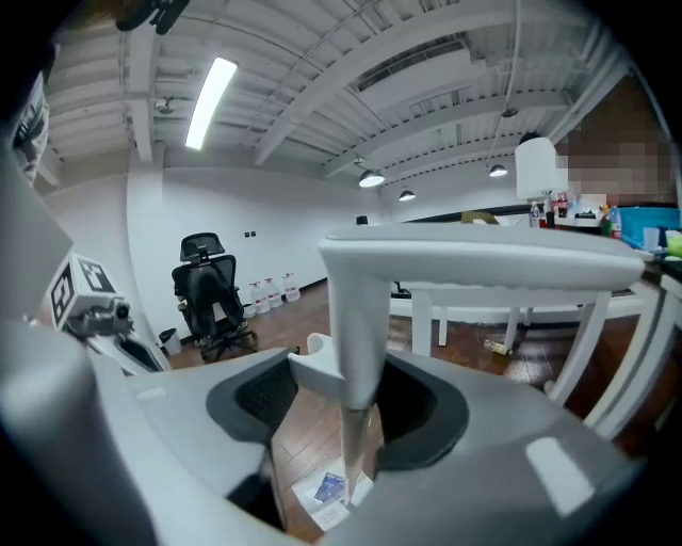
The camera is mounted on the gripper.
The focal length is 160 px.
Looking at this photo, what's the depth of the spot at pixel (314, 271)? ~12.5ft
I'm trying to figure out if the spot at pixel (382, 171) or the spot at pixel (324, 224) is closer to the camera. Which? the spot at pixel (324, 224)
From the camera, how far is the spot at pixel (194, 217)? ~6.4ft
